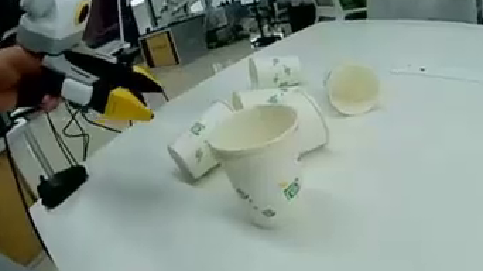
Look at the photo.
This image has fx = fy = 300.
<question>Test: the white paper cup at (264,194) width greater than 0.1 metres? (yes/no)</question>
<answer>no</answer>
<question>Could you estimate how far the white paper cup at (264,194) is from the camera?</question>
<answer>approximately 0.234 metres</answer>
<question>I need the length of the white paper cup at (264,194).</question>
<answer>approximately 0.103 metres</answer>
